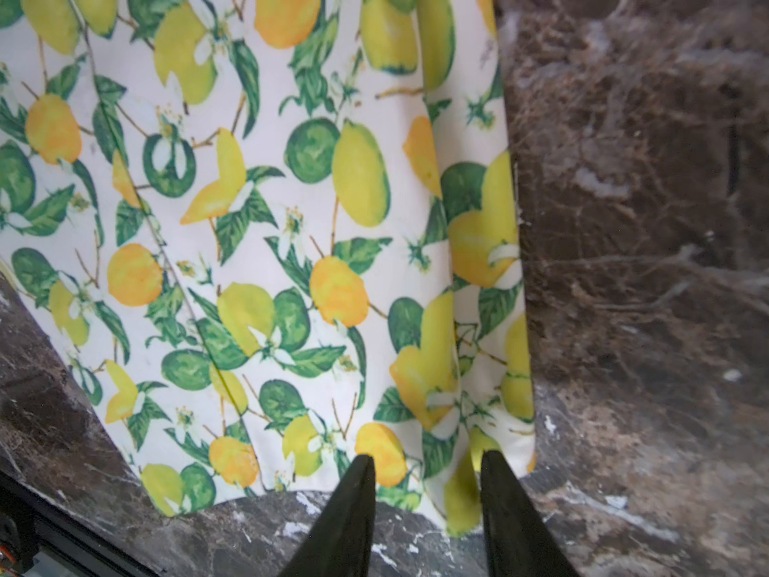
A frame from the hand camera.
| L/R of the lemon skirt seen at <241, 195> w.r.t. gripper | left |
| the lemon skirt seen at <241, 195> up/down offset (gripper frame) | up by 2.5 inches |
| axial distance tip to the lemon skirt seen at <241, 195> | 2.0 inches |
